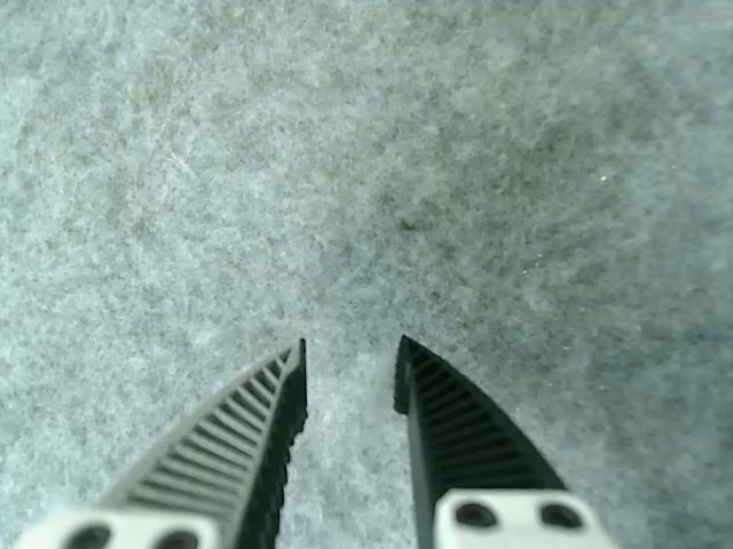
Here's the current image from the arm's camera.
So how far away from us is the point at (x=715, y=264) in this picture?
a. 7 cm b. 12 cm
b
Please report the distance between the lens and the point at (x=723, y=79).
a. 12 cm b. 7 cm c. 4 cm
a
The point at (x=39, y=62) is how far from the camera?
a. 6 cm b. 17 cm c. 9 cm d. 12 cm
b
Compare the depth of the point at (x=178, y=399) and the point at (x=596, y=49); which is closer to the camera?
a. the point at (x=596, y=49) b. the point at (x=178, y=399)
a
